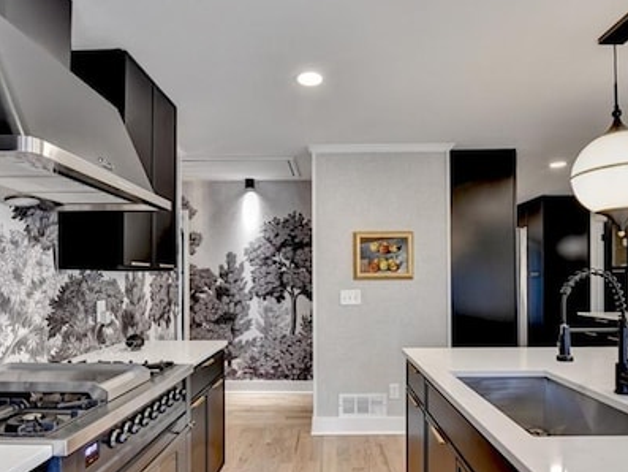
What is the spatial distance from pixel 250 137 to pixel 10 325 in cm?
236

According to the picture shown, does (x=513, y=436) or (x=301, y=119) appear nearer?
(x=513, y=436)

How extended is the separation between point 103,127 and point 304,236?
3665 millimetres

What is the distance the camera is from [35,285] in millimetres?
2255

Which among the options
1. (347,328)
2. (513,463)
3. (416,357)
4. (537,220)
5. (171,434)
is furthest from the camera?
(537,220)

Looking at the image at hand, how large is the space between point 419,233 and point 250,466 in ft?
7.68

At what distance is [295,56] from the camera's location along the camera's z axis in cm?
251

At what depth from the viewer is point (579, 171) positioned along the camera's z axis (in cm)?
201

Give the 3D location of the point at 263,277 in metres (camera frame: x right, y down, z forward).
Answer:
(-0.57, 0.50, 5.42)

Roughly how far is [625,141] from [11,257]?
2.63 metres

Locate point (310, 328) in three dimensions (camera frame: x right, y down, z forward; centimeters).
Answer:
(-3, 109, 539)

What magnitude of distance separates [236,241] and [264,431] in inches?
88.4

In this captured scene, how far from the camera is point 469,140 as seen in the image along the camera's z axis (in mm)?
4019

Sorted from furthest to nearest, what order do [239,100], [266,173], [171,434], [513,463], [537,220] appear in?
[537,220] → [266,173] → [239,100] → [171,434] → [513,463]

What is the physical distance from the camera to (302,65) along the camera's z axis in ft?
8.62

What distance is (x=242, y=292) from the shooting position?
5.44 metres

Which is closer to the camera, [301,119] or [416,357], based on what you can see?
[416,357]

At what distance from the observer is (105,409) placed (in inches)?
59.8

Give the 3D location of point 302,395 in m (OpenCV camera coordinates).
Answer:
(-0.12, 1.85, 5.29)

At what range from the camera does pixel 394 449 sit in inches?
141

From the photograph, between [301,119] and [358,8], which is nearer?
[358,8]

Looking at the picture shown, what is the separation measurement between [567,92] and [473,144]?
1237 mm

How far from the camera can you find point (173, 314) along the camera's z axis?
428 cm
